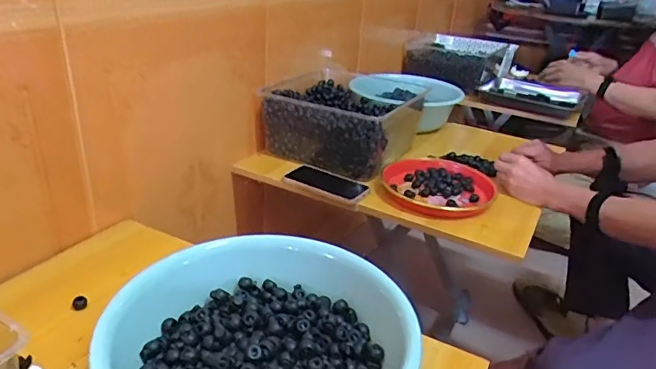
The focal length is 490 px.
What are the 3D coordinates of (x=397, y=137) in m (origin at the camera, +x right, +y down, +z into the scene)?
(0.161, -0.111, 1.145)

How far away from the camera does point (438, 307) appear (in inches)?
51.12

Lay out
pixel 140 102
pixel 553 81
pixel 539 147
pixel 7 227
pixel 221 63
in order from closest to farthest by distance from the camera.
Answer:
pixel 7 227, pixel 140 102, pixel 221 63, pixel 539 147, pixel 553 81

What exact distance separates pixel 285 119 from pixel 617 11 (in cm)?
144.0

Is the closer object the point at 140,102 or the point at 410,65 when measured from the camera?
the point at 140,102

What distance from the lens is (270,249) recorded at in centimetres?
60.3

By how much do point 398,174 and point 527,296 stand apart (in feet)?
2.118

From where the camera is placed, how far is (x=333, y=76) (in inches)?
46.06

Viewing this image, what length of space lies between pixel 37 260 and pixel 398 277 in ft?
2.783

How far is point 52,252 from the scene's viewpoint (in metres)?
0.699

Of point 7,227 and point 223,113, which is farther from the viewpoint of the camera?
point 223,113

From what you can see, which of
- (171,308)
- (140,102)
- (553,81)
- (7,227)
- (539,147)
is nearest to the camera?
(171,308)

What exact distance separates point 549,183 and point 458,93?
35.7 centimetres

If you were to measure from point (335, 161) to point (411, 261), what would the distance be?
410 mm

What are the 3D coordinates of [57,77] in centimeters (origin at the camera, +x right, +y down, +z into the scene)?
(-35.6, -14.1, 64.8)

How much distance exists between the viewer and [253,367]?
459 millimetres

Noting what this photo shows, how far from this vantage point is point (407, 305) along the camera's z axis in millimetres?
513

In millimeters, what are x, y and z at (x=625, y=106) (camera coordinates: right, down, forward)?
(825, -217, 1365)

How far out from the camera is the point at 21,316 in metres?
0.612

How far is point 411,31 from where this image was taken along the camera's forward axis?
1.540 m

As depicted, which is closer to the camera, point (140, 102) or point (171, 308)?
point (171, 308)

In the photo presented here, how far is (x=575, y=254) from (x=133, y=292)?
4.636 ft

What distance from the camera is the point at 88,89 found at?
2.262 ft
